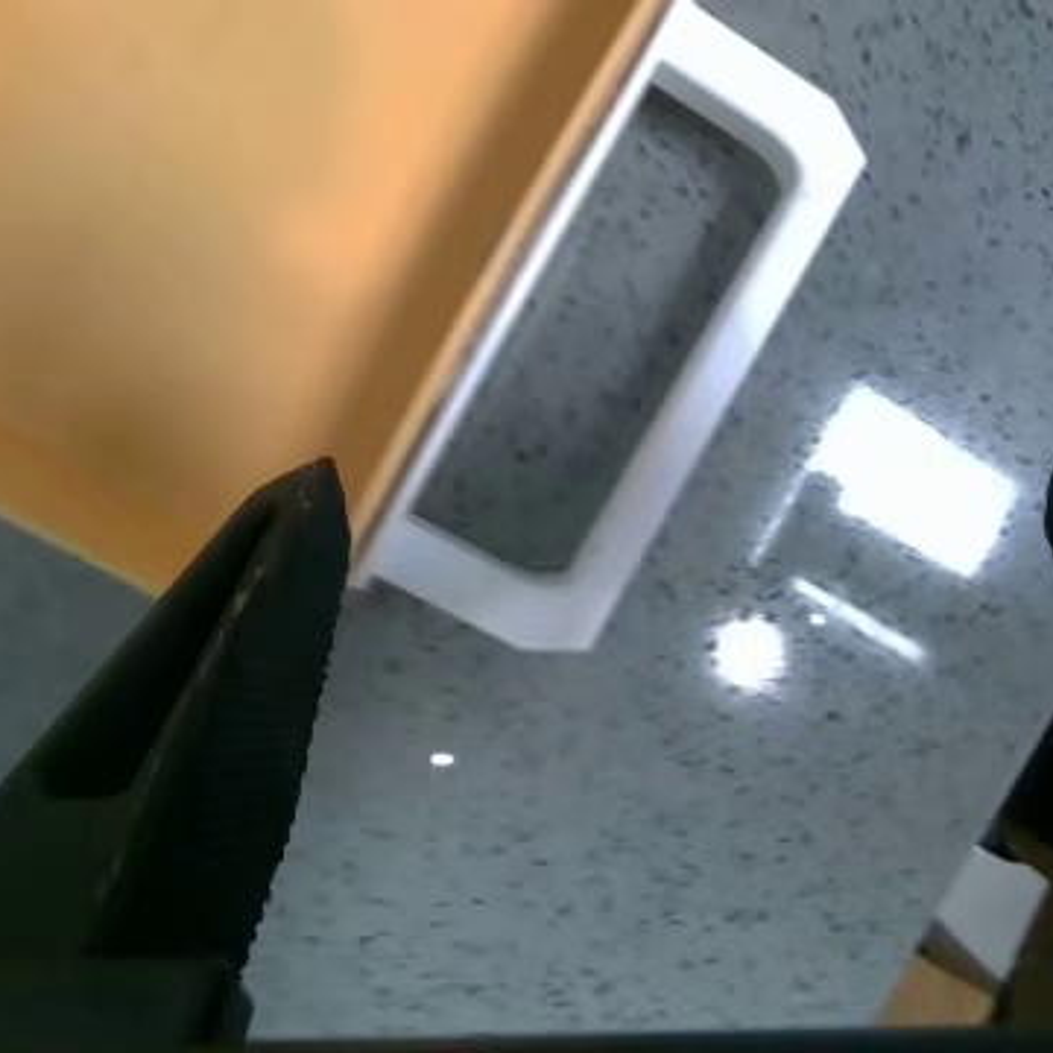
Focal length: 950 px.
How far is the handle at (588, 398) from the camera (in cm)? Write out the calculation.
Physical span ≈ 14.4 cm
Endpoints: (464, 619), (776, 66)
Span in pixels = sqrt((776 - 464)^2 + (619 - 66)^2) = 635 px
Distance = focal length * physical span / span in pixels = 950 * 14.4 / 635 = 21.5 cm
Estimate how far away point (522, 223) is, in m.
0.180
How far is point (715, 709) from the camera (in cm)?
26.2
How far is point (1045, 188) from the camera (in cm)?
25.6
